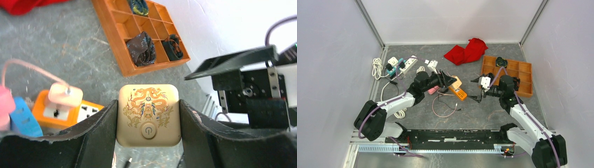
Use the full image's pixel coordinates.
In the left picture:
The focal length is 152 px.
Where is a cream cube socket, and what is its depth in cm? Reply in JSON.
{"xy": [148, 112], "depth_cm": 13.5}
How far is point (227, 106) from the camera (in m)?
0.271
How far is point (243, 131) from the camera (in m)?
0.229
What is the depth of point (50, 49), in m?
0.292
